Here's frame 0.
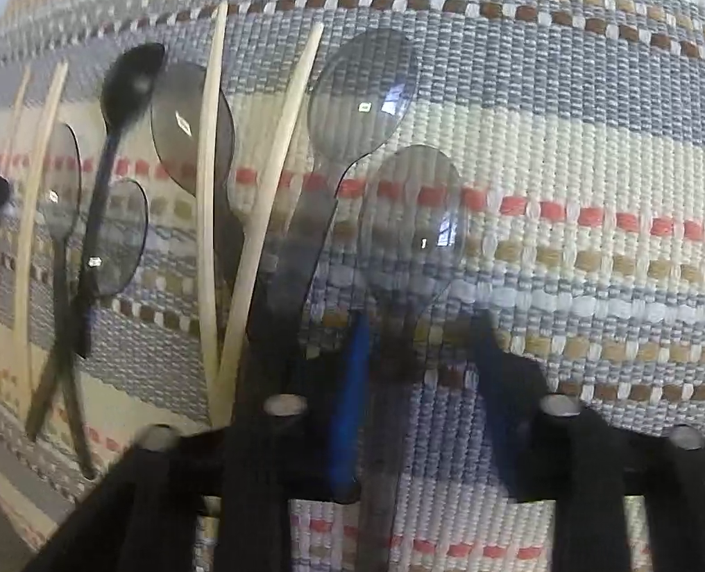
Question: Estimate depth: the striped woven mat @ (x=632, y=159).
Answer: Its depth is about 14.4 cm.

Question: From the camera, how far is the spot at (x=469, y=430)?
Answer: It's roughly 16.8 cm from the lens.

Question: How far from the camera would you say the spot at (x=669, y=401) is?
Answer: 14.5 cm from the camera.

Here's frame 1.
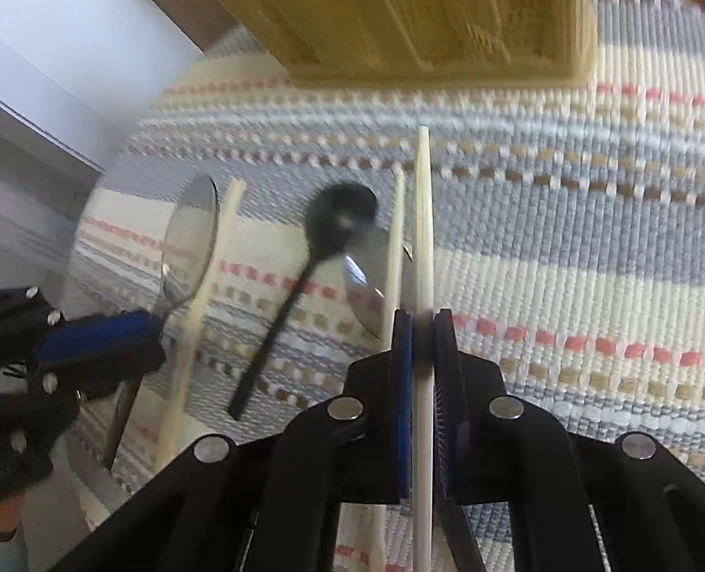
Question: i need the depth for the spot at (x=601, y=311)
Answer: Estimated at 16.1 cm.

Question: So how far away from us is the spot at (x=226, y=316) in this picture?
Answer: Its depth is about 25.3 cm.

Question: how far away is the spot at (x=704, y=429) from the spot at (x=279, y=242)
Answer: I get 23.9 cm.

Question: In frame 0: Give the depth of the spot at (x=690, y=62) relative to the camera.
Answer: Close to 13.1 cm.

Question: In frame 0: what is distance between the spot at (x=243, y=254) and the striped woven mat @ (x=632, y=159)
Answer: Roughly 16.9 cm.

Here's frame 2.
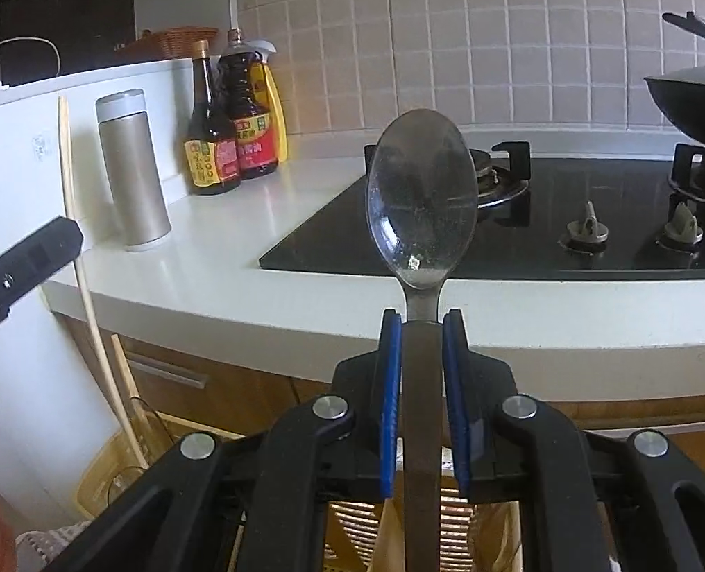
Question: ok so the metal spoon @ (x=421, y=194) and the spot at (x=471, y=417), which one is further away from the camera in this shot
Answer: The metal spoon @ (x=421, y=194) is further away.

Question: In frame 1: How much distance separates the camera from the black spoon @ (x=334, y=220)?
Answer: Approximately 22.1 cm.

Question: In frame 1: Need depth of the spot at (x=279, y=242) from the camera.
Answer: It's about 24.5 cm away.

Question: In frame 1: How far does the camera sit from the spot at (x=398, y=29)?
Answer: Somewhere near 17.1 cm.

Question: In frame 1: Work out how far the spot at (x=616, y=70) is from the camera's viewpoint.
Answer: It's 17.1 cm away.

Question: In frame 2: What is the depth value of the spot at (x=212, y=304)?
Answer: Estimated at 36.4 cm.

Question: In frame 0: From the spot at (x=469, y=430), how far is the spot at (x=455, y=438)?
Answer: Estimated: 0.7 cm.

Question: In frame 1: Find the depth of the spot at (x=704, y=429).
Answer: I'd say 13.0 cm.

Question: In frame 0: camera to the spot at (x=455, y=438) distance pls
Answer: Around 16.9 cm.

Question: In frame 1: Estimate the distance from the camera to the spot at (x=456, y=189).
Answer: 20.2 cm.

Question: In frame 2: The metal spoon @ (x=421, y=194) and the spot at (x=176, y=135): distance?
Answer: They're about 71.1 cm apart.

